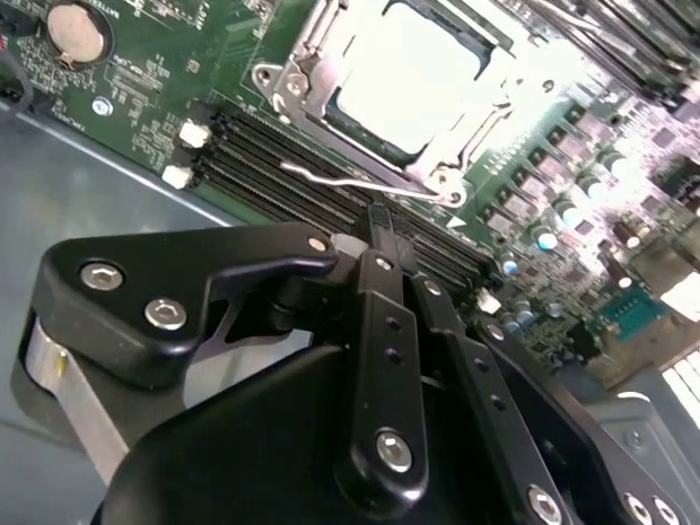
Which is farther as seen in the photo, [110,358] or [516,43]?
[516,43]

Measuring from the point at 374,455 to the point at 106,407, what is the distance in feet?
0.130

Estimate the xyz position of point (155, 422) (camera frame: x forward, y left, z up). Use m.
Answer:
(0.066, 0.029, -0.024)

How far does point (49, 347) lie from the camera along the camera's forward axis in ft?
0.235

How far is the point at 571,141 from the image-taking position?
175mm

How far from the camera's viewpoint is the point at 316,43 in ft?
0.528

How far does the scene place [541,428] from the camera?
0.096 metres

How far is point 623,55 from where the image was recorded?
162 mm

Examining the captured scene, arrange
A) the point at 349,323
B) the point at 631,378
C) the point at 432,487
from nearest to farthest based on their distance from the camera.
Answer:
the point at 432,487 → the point at 349,323 → the point at 631,378

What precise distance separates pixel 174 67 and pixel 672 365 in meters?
0.245

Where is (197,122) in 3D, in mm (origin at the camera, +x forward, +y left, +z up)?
(170, 58, 53)

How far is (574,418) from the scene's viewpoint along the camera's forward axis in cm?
9.5

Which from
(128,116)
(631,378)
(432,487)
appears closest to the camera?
(432,487)

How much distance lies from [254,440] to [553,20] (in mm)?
169

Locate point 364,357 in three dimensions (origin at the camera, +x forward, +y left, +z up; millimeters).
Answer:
(79, -2, -17)

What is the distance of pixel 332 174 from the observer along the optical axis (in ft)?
0.631

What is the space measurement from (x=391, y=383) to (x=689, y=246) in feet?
0.612

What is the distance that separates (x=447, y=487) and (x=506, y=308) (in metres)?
0.173

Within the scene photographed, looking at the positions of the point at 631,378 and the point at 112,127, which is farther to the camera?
the point at 631,378

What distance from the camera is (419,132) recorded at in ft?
0.576

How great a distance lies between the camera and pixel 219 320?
0.309 feet
